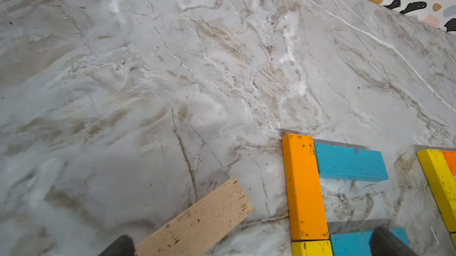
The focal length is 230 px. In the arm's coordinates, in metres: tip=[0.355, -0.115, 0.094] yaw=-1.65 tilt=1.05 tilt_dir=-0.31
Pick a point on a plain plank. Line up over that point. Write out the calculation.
Plain plank: pixel (194, 235)
Going straight down, the gripper lands at: (206, 251)
Gap right in the image ≈ -0.010 m
Gap up in the image ≈ 0.009 m
Image right, in the arm's axes = (cos(yaw), sin(yaw)) = (cos(-1.65), sin(-1.65)) = (-0.079, -0.997)
Image up, in the arm's axes = (-sin(yaw), cos(yaw)) = (0.997, -0.079)
Move = gap right × image right + gap up × image up = -0.010 × (-0.079, -0.997) + 0.009 × (0.997, -0.079) = (0.010, 0.009) m
New position = tip + move = (0.355, -0.115) + (0.010, 0.009) = (0.365, -0.106) m
Distance to move = √(0.010² + 0.009²) = 0.013 m
Lined up before the move (within 0.02 m)? 0.013 < 0.02, so yes
